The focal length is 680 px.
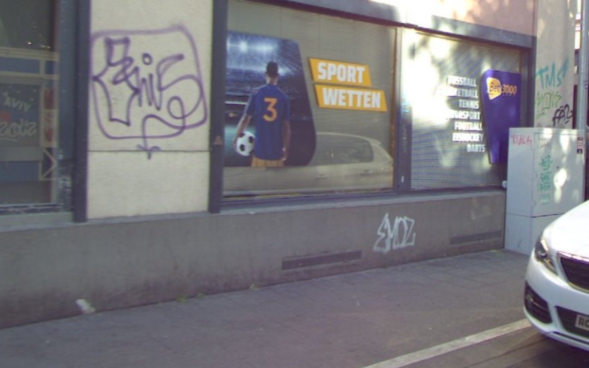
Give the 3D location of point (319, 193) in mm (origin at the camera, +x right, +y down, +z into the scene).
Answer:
(253, 85, 6466)

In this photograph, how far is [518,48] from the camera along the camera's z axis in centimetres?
845

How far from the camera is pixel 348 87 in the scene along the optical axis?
6666 millimetres

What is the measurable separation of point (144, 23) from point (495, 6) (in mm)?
4473

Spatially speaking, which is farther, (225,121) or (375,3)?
(375,3)

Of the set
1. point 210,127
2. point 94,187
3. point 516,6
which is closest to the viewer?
point 94,187

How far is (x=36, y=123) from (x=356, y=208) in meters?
2.95

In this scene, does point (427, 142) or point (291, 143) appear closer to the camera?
point (291, 143)

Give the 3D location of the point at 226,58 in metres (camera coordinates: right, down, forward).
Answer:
(-0.56, -1.02, 5.76)

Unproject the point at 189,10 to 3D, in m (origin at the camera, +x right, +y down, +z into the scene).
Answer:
(-0.84, -1.35, 5.52)

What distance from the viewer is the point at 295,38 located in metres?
6.24

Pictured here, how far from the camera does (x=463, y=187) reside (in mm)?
7797

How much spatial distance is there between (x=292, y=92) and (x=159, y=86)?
4.29ft

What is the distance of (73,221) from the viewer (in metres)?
5.01

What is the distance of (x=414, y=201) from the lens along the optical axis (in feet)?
23.5

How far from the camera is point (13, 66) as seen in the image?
16.5 feet

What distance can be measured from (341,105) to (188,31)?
175 centimetres

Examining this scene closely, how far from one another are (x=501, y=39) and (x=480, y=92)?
0.69m

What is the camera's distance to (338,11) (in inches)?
257

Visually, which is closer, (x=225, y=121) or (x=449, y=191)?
(x=225, y=121)

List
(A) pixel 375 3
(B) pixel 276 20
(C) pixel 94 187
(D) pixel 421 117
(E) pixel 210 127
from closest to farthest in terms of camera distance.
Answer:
(C) pixel 94 187, (E) pixel 210 127, (B) pixel 276 20, (A) pixel 375 3, (D) pixel 421 117

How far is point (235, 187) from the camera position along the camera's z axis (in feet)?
19.6

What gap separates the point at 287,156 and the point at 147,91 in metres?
1.45
